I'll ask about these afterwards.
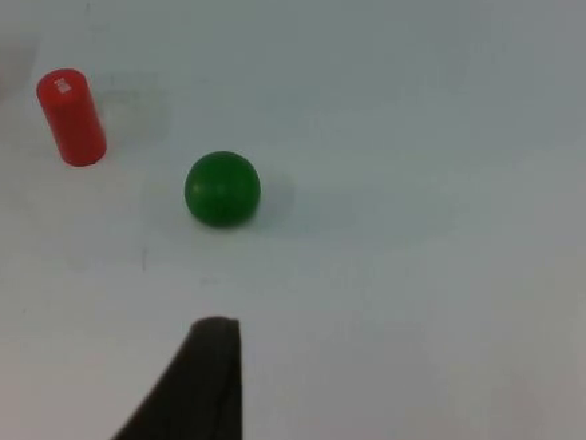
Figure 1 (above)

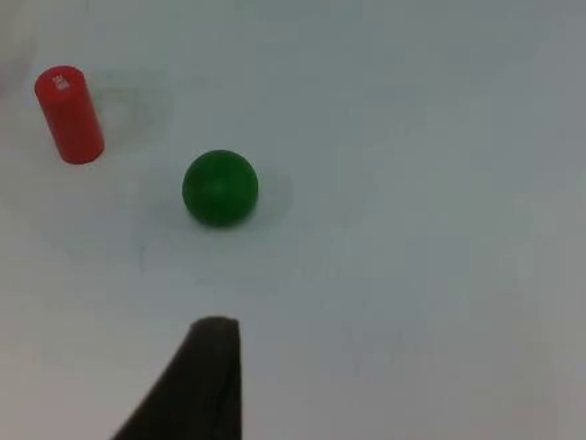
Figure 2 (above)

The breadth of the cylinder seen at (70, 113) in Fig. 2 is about 2.8 cm.
